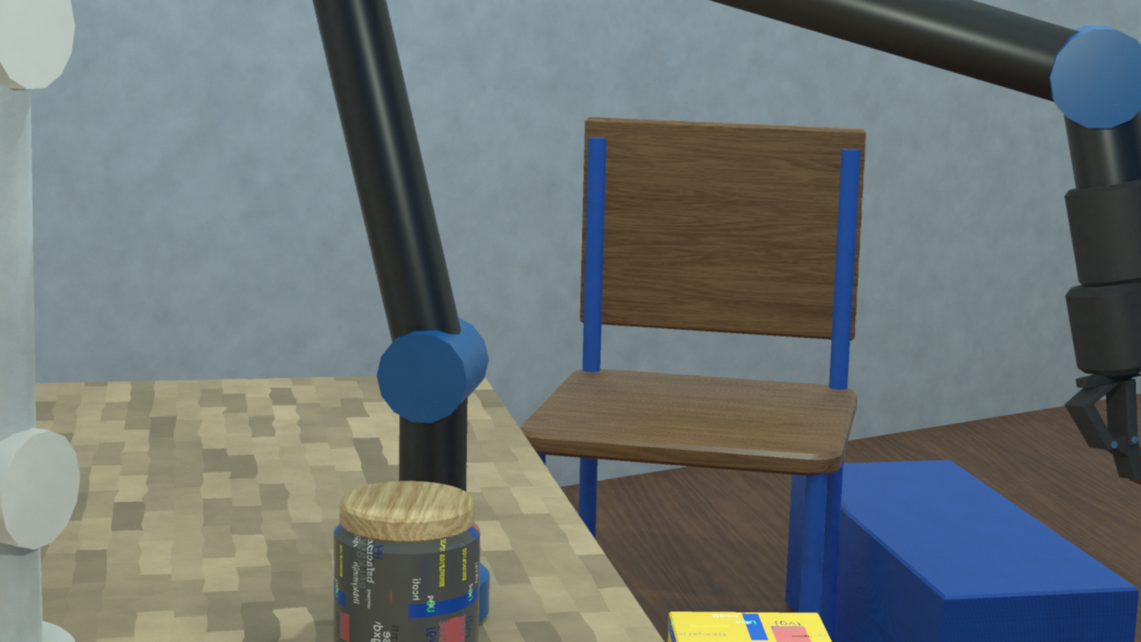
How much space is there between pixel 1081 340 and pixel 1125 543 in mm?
2535

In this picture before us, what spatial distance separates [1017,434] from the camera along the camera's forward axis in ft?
14.419

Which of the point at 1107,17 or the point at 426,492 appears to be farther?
the point at 1107,17

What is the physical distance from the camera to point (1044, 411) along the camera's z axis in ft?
15.167

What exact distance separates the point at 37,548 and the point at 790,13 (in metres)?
0.583

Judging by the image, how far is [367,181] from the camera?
4.117ft

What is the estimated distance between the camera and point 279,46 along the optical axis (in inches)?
132.31

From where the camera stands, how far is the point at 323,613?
4.363ft

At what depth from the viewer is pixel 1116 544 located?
3.585 metres

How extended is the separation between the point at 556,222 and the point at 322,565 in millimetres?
2360

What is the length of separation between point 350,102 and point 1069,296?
491 millimetres

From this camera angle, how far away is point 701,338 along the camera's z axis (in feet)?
13.164

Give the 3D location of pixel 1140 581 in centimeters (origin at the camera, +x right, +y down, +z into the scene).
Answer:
(103.3, 47.2, 337.7)

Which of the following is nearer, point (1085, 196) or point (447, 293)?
point (1085, 196)

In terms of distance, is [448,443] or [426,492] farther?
[448,443]

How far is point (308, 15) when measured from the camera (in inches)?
133.08

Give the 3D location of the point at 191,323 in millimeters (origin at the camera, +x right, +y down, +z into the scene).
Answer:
(-685, 4, 3362)
